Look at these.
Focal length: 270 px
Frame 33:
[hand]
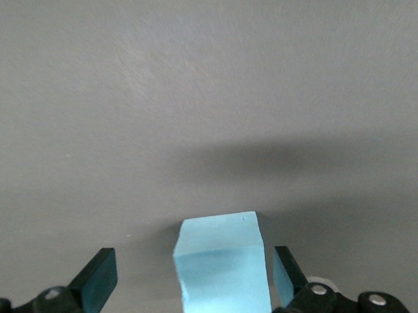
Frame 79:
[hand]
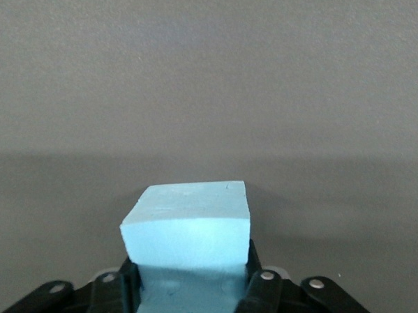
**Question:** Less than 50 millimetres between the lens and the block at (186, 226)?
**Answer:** no

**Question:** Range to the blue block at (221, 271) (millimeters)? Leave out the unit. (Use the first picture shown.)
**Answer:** 171

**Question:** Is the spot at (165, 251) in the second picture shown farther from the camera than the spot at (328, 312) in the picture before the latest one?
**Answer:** yes

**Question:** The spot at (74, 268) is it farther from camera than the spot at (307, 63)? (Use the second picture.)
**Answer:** yes

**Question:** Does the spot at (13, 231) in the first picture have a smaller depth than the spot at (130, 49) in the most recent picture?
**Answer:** no

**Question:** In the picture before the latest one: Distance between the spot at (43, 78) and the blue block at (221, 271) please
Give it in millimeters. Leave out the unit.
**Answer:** 201

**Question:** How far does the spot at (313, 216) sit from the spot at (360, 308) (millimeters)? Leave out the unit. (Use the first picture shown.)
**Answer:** 131

